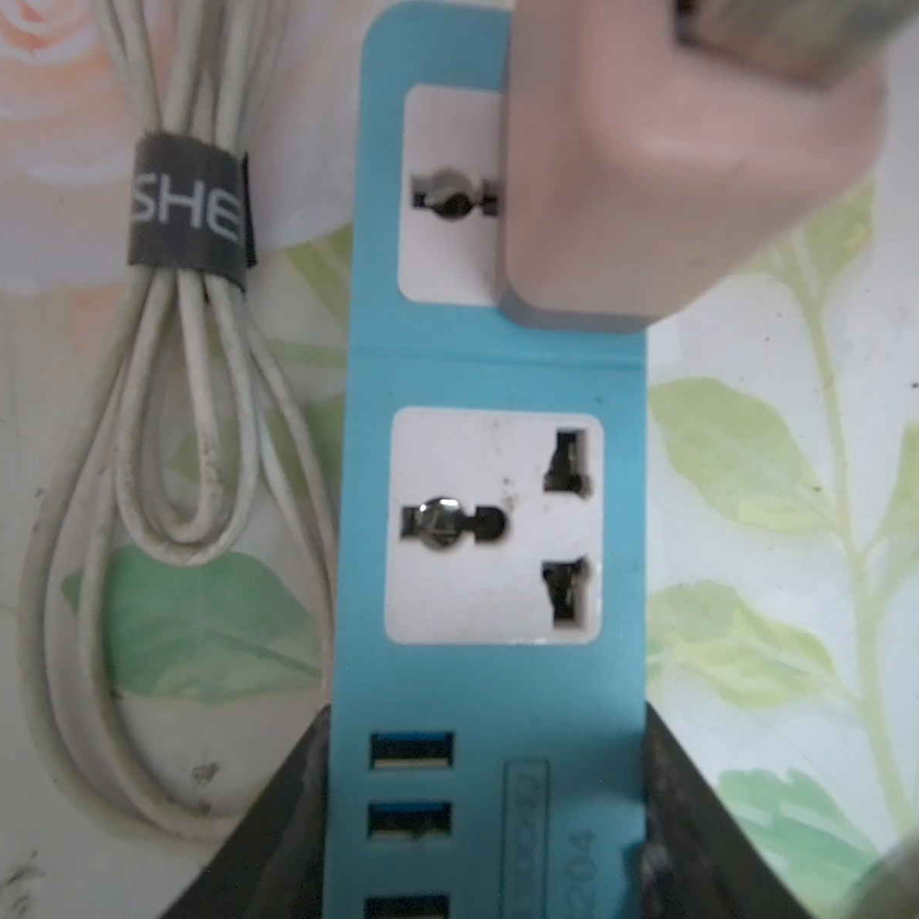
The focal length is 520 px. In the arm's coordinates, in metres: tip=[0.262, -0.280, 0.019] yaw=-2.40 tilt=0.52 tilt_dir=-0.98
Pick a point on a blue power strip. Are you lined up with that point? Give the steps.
Blue power strip: pixel (487, 741)
Where the gripper would land: (490, 736)
Error right in the picture ≈ -0.002 m
Error up in the picture ≈ 0.008 m
Picture right, in the arm's axes = (cos(yaw), sin(yaw)) = (cos(-2.40), sin(-2.40)) = (-0.737, -0.675)
Picture up, in the arm's axes = (-sin(yaw), cos(yaw)) = (0.675, -0.737)
Move = error right × picture right + error up × picture up = -0.002 × (-0.737, -0.675) + 0.008 × (0.675, -0.737) = (0.007, -0.005) m
New position = tip + move = (0.262, -0.280) + (0.007, -0.005) = (0.269, -0.285) m
Length of the move = √(0.007² + (-0.005)²) = 0.009 m
Lined up (within 0.02 m)? 0.009 < 0.02, so yes
